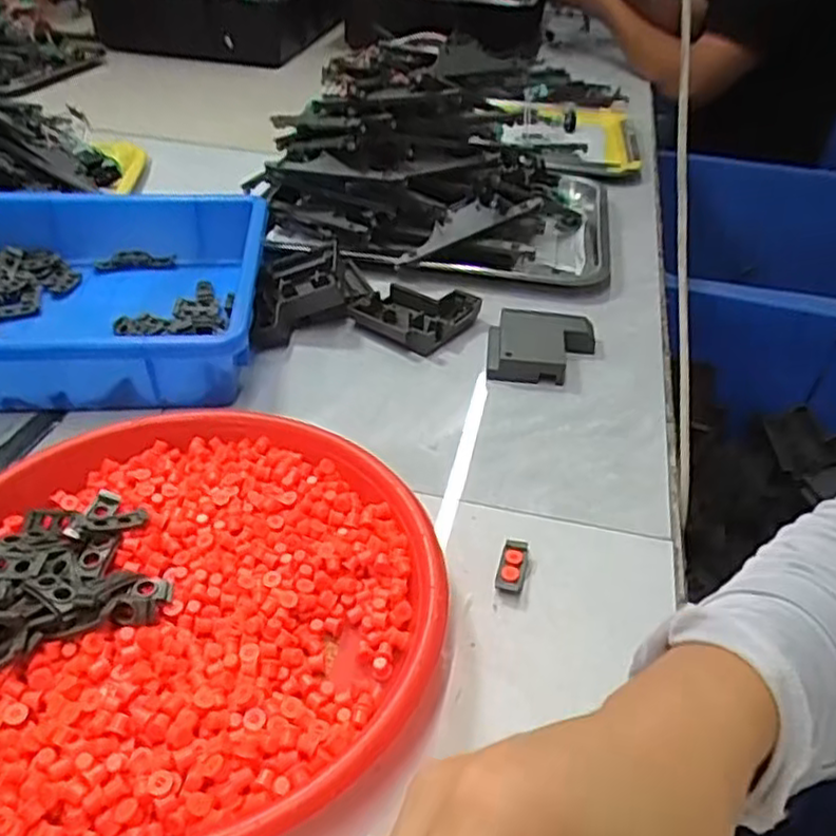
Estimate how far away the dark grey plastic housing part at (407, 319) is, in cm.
58.9
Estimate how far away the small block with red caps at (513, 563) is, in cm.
39.6
